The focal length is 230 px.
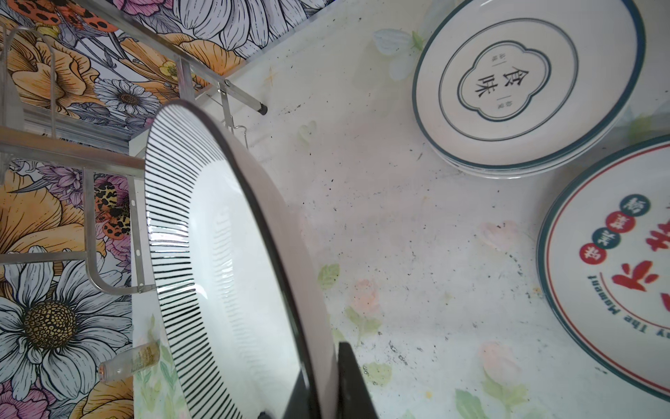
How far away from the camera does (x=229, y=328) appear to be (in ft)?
0.60

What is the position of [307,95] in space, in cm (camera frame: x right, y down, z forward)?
(-3.5, -19.5, 38.9)

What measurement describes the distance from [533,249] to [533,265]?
16 millimetres

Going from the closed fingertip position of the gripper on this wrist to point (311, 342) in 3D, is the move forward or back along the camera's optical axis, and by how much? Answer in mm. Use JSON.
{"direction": "back", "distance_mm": 31}

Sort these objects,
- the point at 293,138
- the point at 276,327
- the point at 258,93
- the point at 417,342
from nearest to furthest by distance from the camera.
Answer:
the point at 276,327 → the point at 417,342 → the point at 293,138 → the point at 258,93

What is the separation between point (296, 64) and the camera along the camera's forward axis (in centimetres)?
40.4

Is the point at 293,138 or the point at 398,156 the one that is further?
the point at 293,138

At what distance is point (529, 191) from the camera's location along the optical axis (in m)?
0.25

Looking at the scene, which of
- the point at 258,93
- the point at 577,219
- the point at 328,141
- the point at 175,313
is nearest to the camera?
the point at 175,313

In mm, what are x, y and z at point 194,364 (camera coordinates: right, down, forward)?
(-107, 106, 187)

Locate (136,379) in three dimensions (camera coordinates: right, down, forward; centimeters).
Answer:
(-48.7, 37.2, 59.5)

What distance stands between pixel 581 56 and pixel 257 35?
46.6 cm

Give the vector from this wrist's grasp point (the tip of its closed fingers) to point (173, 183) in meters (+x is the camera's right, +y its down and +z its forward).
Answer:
(-0.103, -0.075, 0.064)

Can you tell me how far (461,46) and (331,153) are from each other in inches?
7.70

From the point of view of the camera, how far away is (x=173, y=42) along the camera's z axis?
1.426 ft

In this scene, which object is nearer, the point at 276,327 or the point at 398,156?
the point at 276,327

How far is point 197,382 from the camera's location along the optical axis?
0.598 feet

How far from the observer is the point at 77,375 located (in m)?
0.56

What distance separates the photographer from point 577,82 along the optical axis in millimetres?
219

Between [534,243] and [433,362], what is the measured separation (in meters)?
0.17

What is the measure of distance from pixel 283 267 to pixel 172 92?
0.68m

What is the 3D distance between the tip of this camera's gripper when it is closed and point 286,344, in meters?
0.06

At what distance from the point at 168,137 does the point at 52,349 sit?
0.74 m

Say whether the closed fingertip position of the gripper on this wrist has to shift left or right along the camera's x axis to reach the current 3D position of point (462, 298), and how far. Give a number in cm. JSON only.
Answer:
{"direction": "right", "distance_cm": 15.8}

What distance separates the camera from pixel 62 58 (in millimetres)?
442

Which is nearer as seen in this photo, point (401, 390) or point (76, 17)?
point (401, 390)

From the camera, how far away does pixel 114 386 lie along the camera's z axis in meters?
0.61
